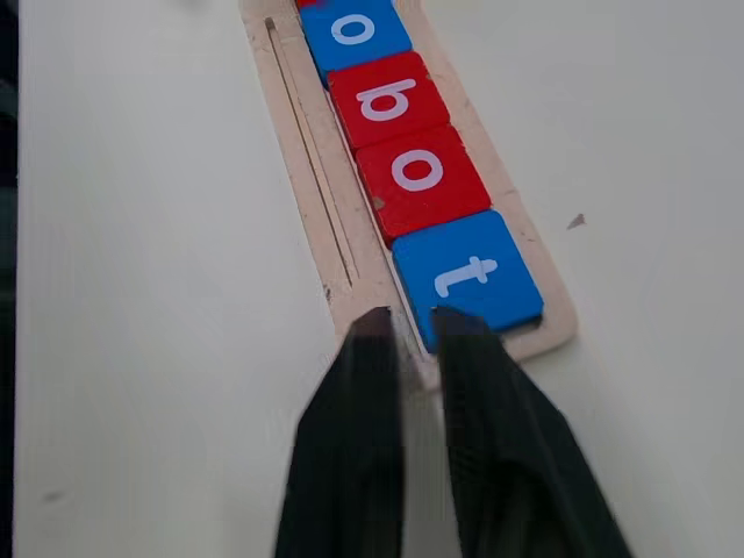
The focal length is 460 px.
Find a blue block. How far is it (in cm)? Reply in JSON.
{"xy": [463, 264], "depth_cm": 11.9}
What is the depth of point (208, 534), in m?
0.108
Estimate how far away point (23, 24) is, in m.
0.173
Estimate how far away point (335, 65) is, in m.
0.145
